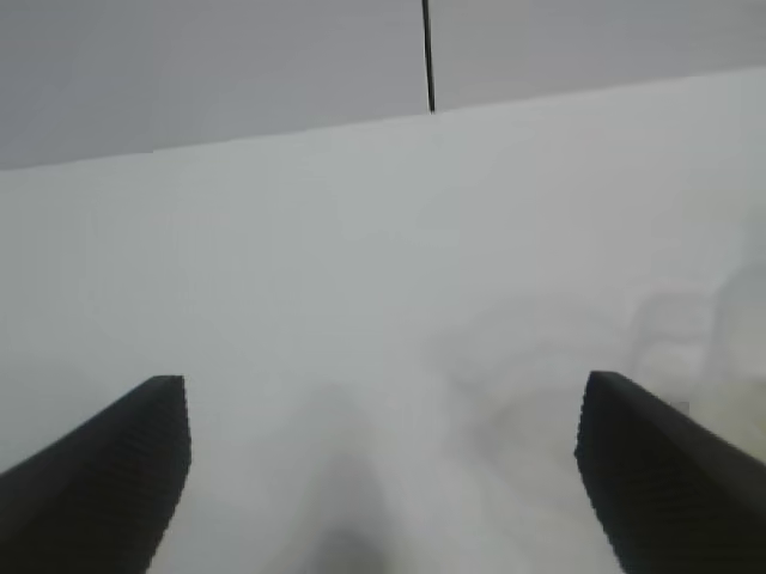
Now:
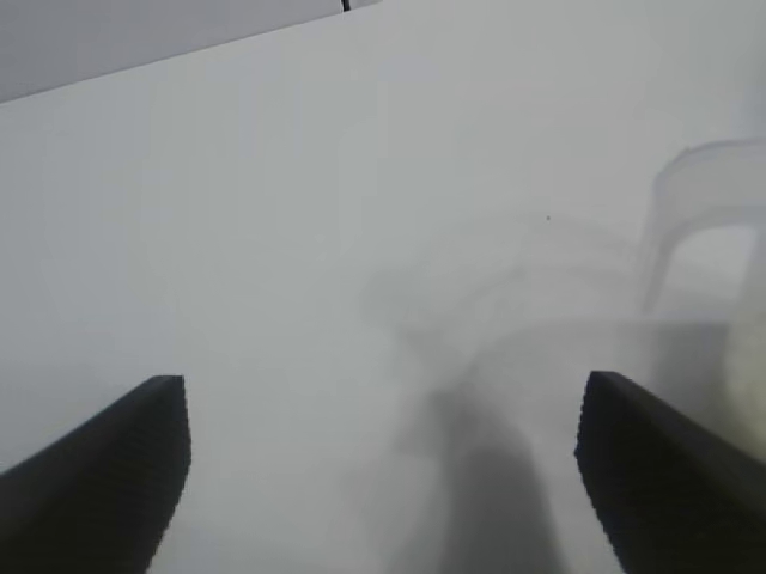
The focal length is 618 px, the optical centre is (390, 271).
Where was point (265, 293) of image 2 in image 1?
[348, 313]
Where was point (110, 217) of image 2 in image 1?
[228, 236]
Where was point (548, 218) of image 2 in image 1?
[580, 281]
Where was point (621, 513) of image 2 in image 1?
on the gripper
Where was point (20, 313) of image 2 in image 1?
[156, 305]
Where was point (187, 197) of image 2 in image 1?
[289, 228]
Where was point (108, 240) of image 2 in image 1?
[225, 255]
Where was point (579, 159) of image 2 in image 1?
[612, 235]
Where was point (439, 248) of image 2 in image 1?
[490, 294]
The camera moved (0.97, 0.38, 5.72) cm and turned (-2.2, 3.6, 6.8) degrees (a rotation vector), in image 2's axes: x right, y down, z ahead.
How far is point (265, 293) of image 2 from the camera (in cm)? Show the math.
Same point in image 1: (348, 313)
Lens distortion: small
Corrected for the turn = (348, 313) rotated by (2.2, -3.6, -6.8) degrees = (313, 296)
Parallax in x = 313 - 265 = 48 px
Pixels from centre = 313 - 390 = -77 px
Depth = (focal length * move right - pixels from centre * move ahead) / parallax = (618 * 0.97 - (-77) * 5.72) / 48 = (599.46 - (-440.44)) / 48 = 1039.9 / 48 = 21.7 cm
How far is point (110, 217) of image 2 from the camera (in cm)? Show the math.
Same point in image 1: (228, 236)
Lens distortion: small
Corrected for the turn = (228, 236) rotated by (2.2, -3.6, -6.8) degrees = (181, 233)
Parallax in x = 181 - 110 = 71 px
Pixels from centre = 181 - 390 = -209 px
Depth = (focal length * move right - pixels from centre * move ahead) / parallax = (618 * 0.97 - (-209) * 5.72) / 71 = (599.46 - (-1195.48)) / 71 = 1794.94 / 71 = 25.3 cm
